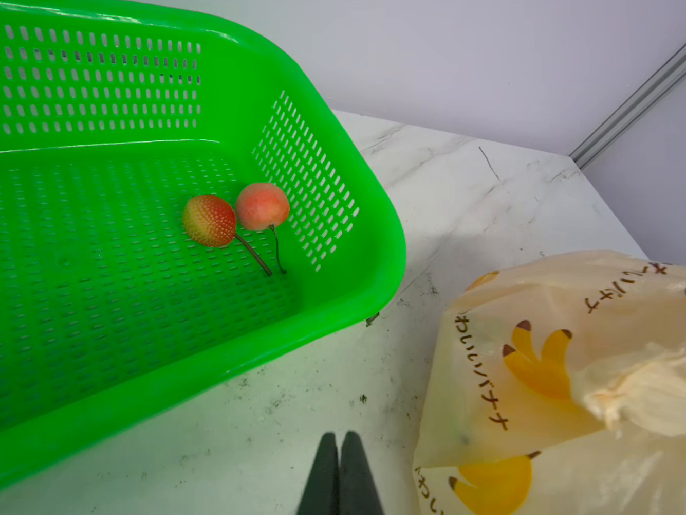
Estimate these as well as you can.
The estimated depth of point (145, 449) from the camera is 7.9 inches.
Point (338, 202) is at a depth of 10.3 inches.
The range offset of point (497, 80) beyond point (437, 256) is 5.7 inches.
